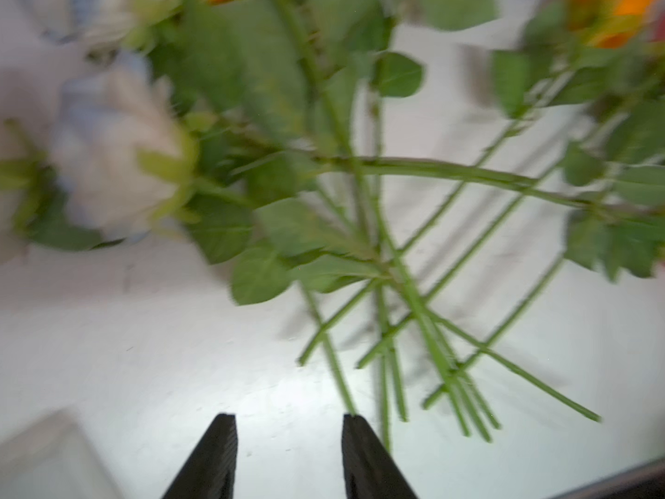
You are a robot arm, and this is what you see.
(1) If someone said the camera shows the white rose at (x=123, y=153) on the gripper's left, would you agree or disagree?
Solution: Agree
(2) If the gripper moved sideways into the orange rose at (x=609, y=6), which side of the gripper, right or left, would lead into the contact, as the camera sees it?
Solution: Right
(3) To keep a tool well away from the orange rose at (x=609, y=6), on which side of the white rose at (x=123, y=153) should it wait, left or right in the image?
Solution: Left
